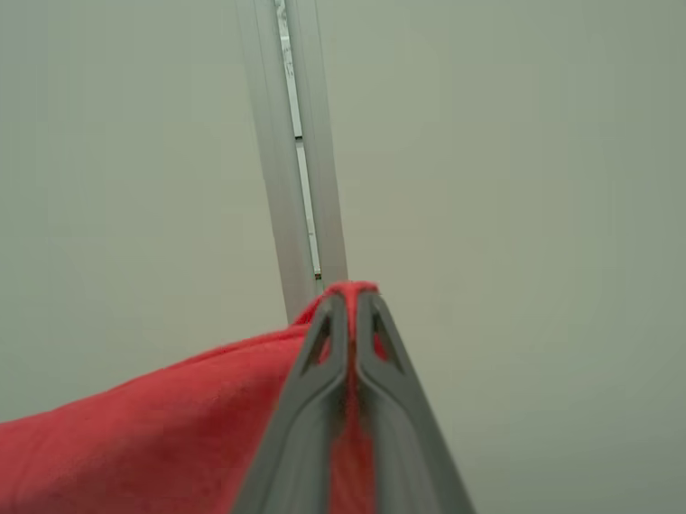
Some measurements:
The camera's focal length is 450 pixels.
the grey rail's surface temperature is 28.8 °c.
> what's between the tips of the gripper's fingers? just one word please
fabric
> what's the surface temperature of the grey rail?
the grey rail's surface is at 28.8 °c.
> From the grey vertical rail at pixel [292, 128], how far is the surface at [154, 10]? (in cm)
~18.7 cm
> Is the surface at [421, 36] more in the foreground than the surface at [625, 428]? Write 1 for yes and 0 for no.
1
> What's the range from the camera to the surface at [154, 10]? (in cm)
Close to 46.3 cm.
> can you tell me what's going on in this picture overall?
a grey two-fingered gripper is pinching a piece of red fabric, which spreads out towards the lower left. behind it is a plain pale greenish-grey background, with a slightly tilted grey rail that has a narrow slot running along it.
